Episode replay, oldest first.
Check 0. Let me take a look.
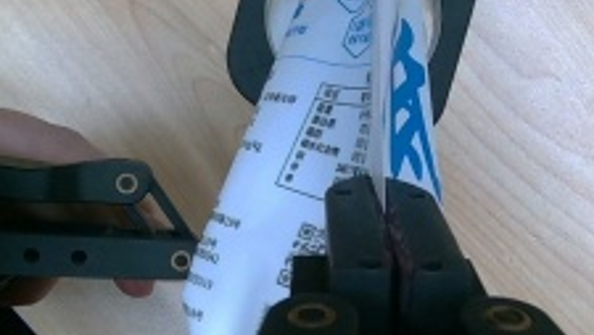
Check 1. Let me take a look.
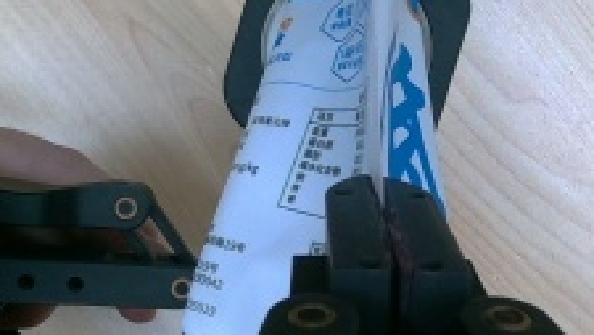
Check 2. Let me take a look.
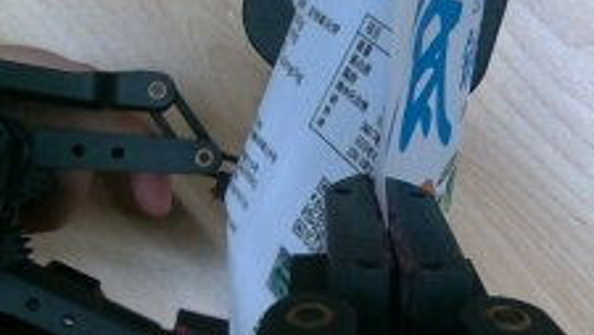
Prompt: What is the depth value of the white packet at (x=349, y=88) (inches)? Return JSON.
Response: {"answer_in": 4.7}

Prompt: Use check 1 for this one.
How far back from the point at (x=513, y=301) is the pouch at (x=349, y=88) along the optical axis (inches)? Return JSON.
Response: {"answer_in": 2.6}

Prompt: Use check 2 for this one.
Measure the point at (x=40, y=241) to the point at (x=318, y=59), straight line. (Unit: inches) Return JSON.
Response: {"answer_in": 7.5}

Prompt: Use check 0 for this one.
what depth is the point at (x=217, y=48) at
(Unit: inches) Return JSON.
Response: {"answer_in": 10.7}

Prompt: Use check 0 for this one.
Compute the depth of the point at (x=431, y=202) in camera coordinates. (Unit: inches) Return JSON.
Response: {"answer_in": 4.0}

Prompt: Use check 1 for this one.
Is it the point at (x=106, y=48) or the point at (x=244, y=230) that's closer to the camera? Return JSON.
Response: {"answer": "point at (x=244, y=230)"}

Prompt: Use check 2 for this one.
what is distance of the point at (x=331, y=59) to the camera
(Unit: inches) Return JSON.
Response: {"answer_in": 4.7}

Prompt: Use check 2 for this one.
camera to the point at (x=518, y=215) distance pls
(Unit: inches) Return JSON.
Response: {"answer_in": 9.6}

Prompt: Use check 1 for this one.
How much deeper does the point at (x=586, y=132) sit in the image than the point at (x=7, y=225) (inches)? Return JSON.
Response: {"answer_in": 5.3}

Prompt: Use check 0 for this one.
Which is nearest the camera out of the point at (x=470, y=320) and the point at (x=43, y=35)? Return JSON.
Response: {"answer": "point at (x=470, y=320)"}

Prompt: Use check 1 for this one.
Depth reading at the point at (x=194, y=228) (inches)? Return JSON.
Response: {"answer_in": 10.9}

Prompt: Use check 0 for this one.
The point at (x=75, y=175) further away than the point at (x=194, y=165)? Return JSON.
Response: {"answer": false}

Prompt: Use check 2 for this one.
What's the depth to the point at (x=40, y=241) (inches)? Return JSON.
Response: {"answer_in": 10.3}

